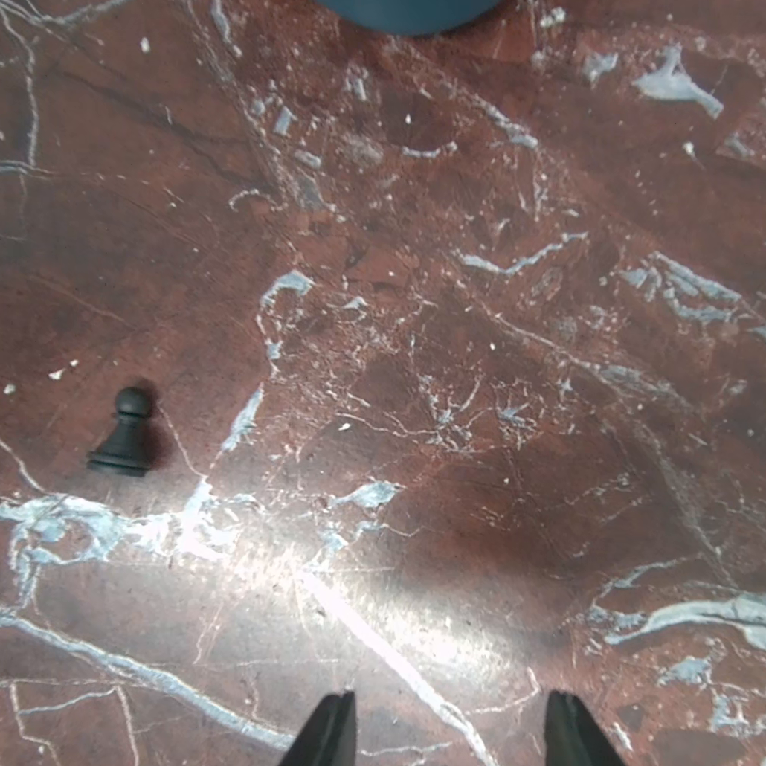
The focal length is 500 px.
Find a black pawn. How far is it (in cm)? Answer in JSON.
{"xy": [123, 431], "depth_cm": 14.5}
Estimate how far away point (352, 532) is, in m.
0.16
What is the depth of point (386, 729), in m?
0.16
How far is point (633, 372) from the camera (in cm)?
15.1
